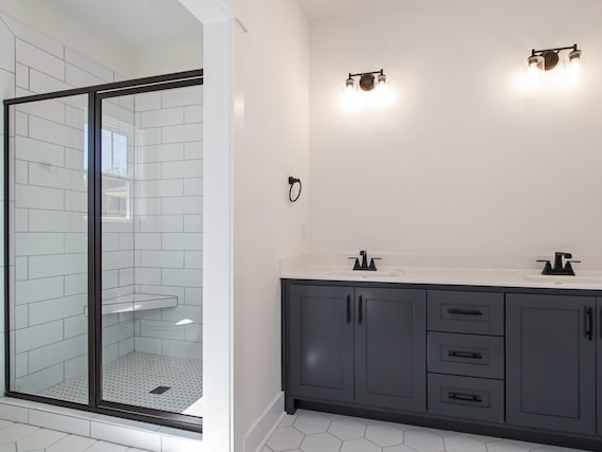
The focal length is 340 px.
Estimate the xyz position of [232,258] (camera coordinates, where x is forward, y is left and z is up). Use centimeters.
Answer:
(154, 30, -15)

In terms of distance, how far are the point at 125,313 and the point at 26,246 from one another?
77 centimetres

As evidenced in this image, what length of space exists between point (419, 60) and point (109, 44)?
7.89 ft

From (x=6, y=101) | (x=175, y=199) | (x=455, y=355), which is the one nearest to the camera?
(x=455, y=355)

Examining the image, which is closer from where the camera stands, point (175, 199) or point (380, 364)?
point (380, 364)

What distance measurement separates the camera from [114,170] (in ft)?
8.32

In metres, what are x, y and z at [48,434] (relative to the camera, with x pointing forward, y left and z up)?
(1.87, 1.33, -1.10)

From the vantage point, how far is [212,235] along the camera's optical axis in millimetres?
1569

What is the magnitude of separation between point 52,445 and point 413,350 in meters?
1.92

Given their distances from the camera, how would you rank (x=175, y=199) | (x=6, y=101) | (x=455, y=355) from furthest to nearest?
(x=175, y=199), (x=6, y=101), (x=455, y=355)

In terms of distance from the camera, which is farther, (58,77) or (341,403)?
(58,77)

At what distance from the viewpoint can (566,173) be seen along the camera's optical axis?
2.12 m

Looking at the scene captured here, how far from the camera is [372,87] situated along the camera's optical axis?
2.45 meters

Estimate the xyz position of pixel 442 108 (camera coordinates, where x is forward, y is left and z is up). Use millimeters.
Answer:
(2359, -991, 819)

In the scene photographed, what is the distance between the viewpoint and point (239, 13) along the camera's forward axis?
1585 millimetres

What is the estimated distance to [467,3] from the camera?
2.32 metres

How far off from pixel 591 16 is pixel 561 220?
1288mm

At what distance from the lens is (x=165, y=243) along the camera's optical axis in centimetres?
273

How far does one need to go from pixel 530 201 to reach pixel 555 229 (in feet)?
0.75

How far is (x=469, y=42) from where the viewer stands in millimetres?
2315

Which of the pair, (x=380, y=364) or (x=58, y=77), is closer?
(x=380, y=364)

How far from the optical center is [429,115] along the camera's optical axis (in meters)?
2.39

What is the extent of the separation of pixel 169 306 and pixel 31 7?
2.19 m
